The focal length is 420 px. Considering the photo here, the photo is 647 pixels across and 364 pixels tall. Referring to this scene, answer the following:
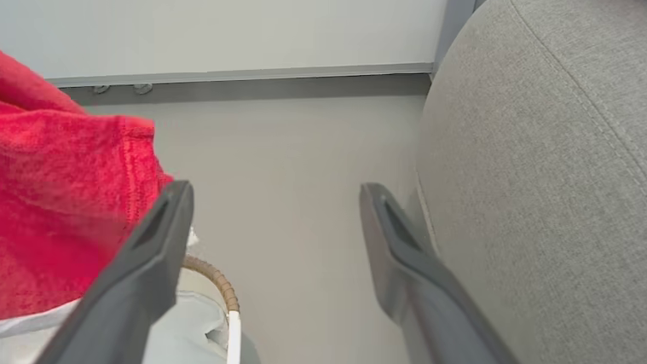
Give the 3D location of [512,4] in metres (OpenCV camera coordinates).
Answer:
(0.159, -0.151, 0.380)

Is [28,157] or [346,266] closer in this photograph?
[28,157]

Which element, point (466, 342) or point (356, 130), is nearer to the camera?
point (466, 342)

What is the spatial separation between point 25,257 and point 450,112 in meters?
0.359

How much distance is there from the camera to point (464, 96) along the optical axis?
38.6 cm

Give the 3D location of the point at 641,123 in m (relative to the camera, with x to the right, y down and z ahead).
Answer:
(0.174, -0.032, 0.251)

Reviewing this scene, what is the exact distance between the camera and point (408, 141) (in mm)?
748

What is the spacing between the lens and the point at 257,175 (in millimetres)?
694

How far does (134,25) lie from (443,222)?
595mm

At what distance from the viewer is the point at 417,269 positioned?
0.084 m

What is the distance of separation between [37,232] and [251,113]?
629 millimetres

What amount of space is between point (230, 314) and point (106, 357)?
0.306m

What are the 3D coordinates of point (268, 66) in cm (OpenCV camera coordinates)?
(-10.0, -21.2, 75.8)

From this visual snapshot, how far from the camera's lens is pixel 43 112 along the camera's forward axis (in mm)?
191

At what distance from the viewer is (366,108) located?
0.810 metres

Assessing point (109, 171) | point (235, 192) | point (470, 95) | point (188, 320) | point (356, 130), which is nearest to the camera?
point (109, 171)

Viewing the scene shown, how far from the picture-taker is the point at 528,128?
0.998 feet

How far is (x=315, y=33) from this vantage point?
719mm

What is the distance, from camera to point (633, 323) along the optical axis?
210 mm

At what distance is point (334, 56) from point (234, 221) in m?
0.343

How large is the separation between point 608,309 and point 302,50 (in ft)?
2.035

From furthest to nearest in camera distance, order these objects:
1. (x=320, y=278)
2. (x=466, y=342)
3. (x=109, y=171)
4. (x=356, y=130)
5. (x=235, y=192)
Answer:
(x=356, y=130) > (x=235, y=192) > (x=320, y=278) > (x=109, y=171) > (x=466, y=342)

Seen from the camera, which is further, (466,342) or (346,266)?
(346,266)
